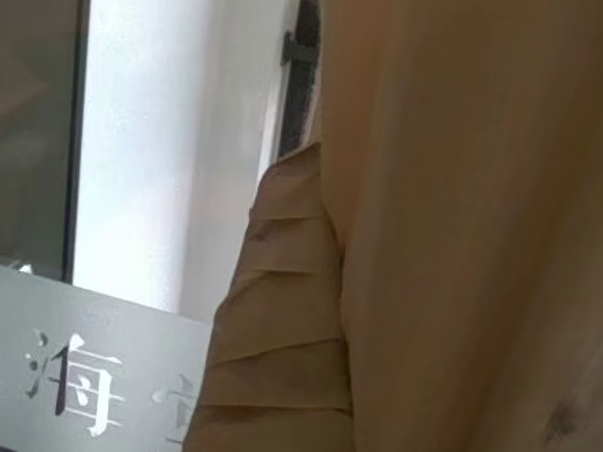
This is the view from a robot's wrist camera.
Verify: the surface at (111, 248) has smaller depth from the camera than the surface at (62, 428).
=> No.
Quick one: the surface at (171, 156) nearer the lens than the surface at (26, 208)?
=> No.
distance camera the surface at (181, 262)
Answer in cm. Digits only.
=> 181
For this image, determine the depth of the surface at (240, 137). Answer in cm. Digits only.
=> 178
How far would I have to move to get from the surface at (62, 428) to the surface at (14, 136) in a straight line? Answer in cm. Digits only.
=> 104
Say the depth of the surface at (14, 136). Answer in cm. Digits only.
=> 127
